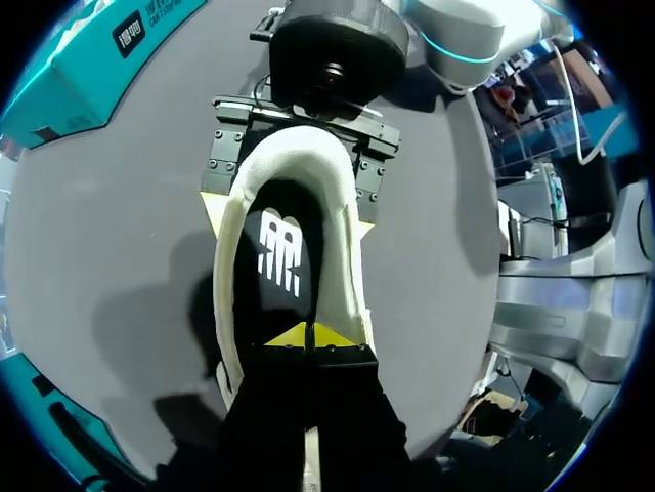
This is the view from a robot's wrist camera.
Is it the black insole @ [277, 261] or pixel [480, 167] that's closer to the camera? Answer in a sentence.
Of the two, the black insole @ [277, 261] and pixel [480, 167], the one nearest the camera is the black insole @ [277, 261].
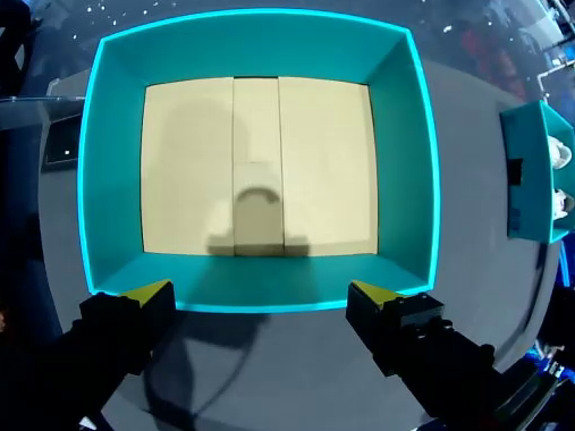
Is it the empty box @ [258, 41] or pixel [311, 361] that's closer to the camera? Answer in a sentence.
Of the two, the empty box @ [258, 41] and pixel [311, 361], the one nearest the camera is the empty box @ [258, 41].
